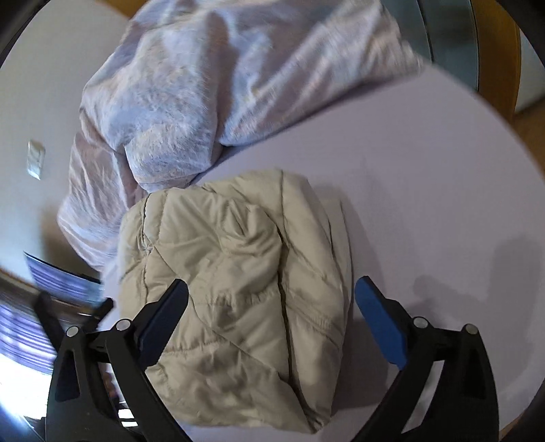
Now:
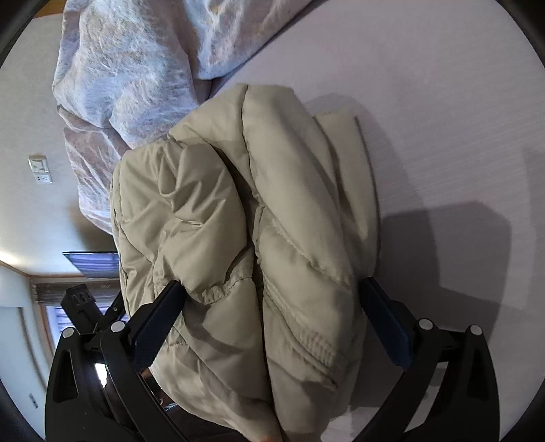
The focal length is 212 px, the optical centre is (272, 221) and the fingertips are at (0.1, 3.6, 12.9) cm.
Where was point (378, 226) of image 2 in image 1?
[350, 275]
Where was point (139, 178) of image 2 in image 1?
[194, 216]
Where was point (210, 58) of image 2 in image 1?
[235, 129]
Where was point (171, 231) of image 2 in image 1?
[215, 260]
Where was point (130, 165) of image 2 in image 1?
[187, 203]
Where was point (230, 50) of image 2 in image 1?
[253, 129]
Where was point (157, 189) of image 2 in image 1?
[211, 228]
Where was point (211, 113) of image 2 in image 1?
[259, 185]
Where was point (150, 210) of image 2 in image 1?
[198, 242]
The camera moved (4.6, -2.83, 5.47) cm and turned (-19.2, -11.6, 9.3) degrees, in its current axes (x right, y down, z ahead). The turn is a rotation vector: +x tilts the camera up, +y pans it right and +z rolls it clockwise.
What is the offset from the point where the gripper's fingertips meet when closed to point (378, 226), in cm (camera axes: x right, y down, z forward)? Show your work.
Same point in image 1: (350, 275)
Lens distortion: small
With the camera's turn undone = (350, 275) rotated by (19.2, 11.6, -9.3) degrees = (404, 187)
Disparity in y = 187 − 226 = -39 px
Pixels from centre = 187 − 221 = -34 px
Depth = (focal length × move down − pixels from centre × move ahead) / disparity = (212 × (-2.83) − (-34) × 5.47) / (-39) = (-599.96 − (-185.98)) / (-39) = -413.98 / (-39) = 10.6 cm
Right of the camera ≈ 5.8 cm
Down from the camera ≈ 0.3 cm
From the fingertips = (right, down, depth) − fingertips = (5.8, 0.3, 10.6) − (0.1, 3.6, 12.9) = (5.7, -3.3, -2.3) cm
Between the fingers? no
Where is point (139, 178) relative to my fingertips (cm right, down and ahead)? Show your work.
Same point in image 1: (194, 216)
Lens distortion: too large to triangulate
Depth ≈ 11.7 cm
Right of the camera ≈ -8.7 cm
Down from the camera ≈ -2.8 cm
From the fingertips = (right, down, depth) − fingertips = (-8.7, -2.8, 11.7) − (0.1, 3.6, 12.9) = (-8.8, -6.4, -1.2) cm
Between the fingers? no
